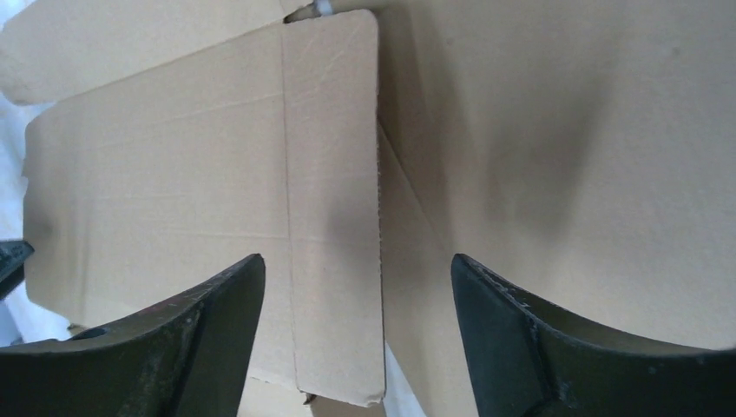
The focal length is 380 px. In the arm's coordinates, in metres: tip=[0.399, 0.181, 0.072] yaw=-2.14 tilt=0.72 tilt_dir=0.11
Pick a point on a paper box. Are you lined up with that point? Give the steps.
Paper box: pixel (203, 160)
Where the gripper would land if lowered straight down: (368, 254)
Offset right in the picture ~ -0.122 m
Offset up in the picture ~ 0.024 m
Picture right, in the arm's axes = (cos(yaw), sin(yaw)) = (cos(-2.14), sin(-2.14)) = (-0.539, -0.842)
Picture up, in the arm's axes = (-sin(yaw), cos(yaw)) = (0.842, -0.539)
Move = offset right * picture right + offset up * picture up = -0.122 * (-0.539, -0.842) + 0.024 * (0.842, -0.539) = (0.086, 0.090) m
Goal = tip + move = (0.399, 0.181) + (0.086, 0.090) = (0.485, 0.271) m
Distance to move = sqrt(0.086**2 + 0.090**2) = 0.124 m
Lined up (within 0.02 m)? 0.124 >= 0.02, so no
